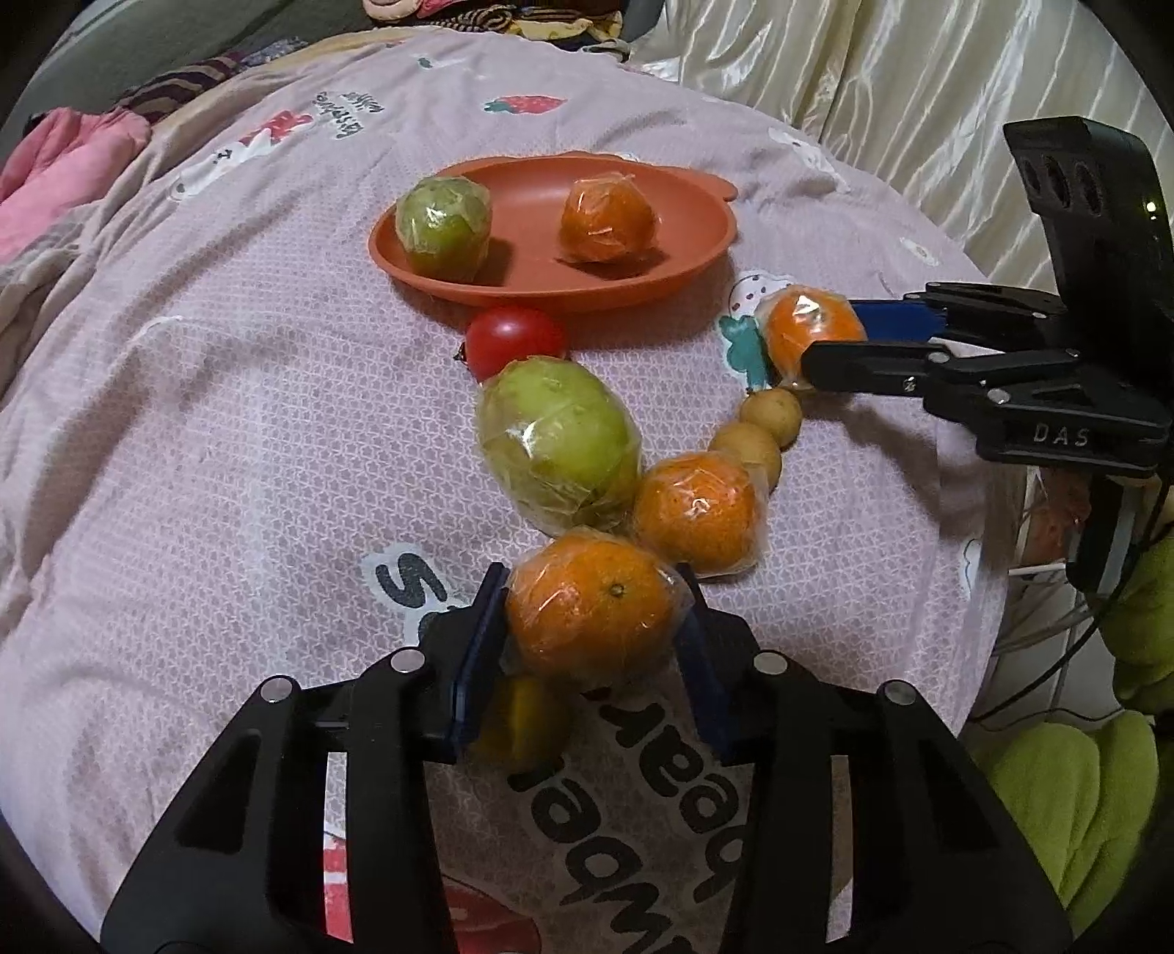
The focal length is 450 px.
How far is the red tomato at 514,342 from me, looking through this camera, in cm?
It's about 13 centimetres away.
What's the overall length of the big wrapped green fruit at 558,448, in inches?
It measures roughly 2 inches.
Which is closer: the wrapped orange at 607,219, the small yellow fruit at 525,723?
The small yellow fruit is in front.
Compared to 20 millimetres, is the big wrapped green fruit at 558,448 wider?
yep
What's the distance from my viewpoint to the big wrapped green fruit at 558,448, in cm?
Maybe 11 centimetres.
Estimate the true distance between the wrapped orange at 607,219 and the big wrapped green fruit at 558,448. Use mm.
That's roughly 99 millimetres.
